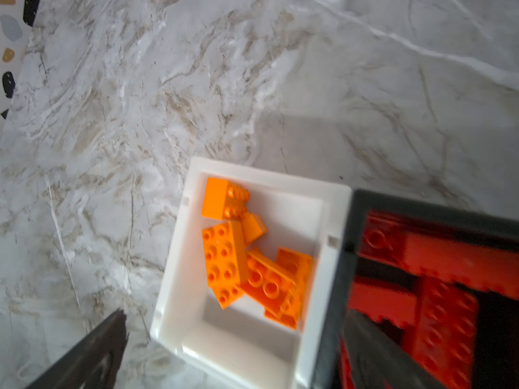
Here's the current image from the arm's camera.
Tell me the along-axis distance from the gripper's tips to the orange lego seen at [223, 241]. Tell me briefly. The orange lego seen at [223, 241]: 3.6 in.
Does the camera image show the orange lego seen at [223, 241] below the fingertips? No.
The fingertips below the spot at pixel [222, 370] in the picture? No.
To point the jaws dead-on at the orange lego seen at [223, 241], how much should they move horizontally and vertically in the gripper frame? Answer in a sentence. Shift 0.3 in to the left and 1.2 in down.
